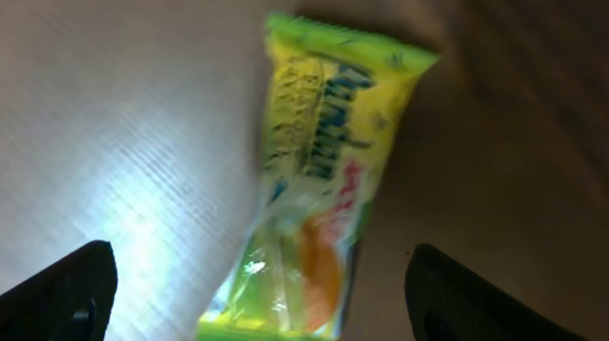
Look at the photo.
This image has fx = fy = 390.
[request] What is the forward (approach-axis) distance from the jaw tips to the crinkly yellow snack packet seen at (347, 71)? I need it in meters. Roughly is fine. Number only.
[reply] 0.05
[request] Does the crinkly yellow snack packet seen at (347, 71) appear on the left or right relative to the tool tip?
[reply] right
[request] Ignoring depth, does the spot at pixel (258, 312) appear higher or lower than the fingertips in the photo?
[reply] lower
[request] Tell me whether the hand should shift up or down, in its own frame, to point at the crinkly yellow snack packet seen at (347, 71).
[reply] up
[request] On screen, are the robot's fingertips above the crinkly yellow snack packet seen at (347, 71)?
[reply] no
